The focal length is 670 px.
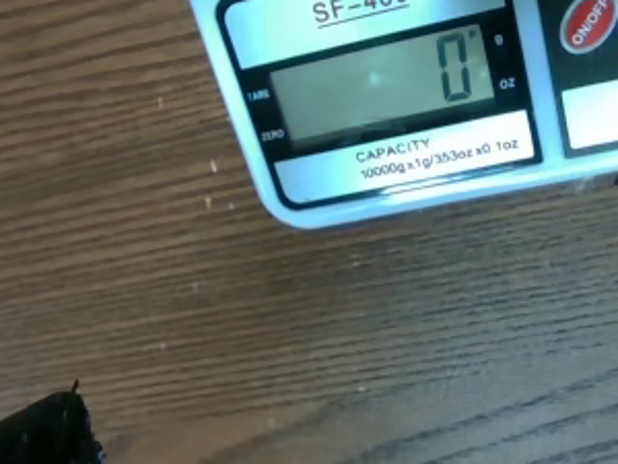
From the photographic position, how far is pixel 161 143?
200mm

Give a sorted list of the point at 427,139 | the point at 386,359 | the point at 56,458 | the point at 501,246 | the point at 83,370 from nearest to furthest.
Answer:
the point at 56,458
the point at 427,139
the point at 501,246
the point at 386,359
the point at 83,370

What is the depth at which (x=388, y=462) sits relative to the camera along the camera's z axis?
21.6 cm

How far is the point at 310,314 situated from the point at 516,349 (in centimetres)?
6.2

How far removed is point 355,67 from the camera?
15.9cm

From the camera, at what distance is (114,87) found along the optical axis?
0.20 meters

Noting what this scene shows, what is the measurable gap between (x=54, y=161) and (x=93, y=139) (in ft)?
0.05

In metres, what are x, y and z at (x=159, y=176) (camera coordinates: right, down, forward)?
(-0.042, -0.016, 0.204)

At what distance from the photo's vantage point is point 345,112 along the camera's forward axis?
0.17m

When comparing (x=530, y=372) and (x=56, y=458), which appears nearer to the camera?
(x=56, y=458)

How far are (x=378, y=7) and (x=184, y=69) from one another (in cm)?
6.4

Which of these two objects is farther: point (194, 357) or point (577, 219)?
point (194, 357)

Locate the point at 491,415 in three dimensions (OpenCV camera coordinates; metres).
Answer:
(0.056, 0.056, 0.201)

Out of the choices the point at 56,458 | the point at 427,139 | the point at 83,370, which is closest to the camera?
the point at 56,458

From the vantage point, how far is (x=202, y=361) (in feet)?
0.72

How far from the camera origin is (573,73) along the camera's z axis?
0.15 metres

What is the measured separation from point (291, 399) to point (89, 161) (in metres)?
0.09

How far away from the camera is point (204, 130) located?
0.20 m

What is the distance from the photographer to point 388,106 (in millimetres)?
161

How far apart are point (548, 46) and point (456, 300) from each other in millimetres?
79

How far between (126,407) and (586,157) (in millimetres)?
167

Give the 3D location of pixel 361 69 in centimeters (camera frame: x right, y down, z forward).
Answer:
(1.3, -3.9, 15.9)
